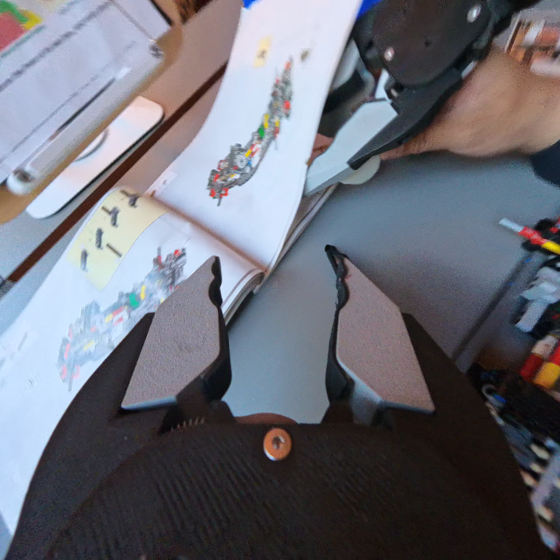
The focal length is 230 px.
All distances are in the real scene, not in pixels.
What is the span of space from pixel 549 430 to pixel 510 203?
18.6 cm

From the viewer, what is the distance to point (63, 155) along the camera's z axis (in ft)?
0.742

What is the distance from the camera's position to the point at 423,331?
8.2 cm

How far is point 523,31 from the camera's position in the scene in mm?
260

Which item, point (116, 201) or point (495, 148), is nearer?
point (495, 148)

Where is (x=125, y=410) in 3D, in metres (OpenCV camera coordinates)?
(-0.039, 0.033, 0.060)

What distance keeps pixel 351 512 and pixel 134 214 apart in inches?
10.61

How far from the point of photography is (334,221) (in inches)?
9.09

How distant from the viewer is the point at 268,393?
185 mm

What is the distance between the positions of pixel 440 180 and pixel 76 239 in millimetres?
369

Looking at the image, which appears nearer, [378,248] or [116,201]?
[378,248]

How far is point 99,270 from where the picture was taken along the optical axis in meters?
0.224

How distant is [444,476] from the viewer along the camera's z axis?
0.046 m

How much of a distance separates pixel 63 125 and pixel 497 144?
38.9 centimetres

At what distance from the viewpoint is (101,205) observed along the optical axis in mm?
244

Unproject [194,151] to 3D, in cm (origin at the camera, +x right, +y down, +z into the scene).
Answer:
(-10.7, -16.0, 29.2)

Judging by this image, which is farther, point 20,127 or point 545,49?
point 545,49
